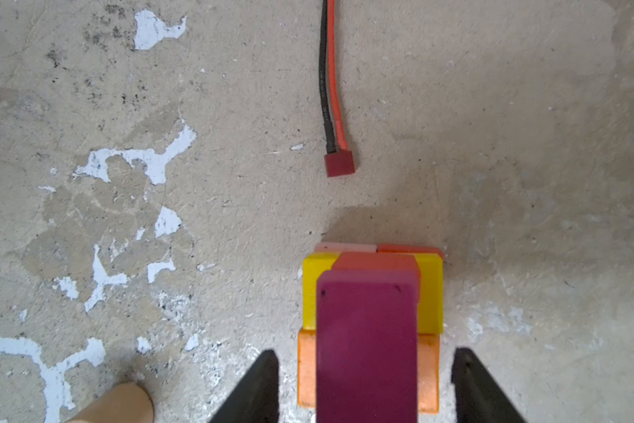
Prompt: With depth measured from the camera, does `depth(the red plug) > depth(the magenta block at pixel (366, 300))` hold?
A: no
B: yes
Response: B

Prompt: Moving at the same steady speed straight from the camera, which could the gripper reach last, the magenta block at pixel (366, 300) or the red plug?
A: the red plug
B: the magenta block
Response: A

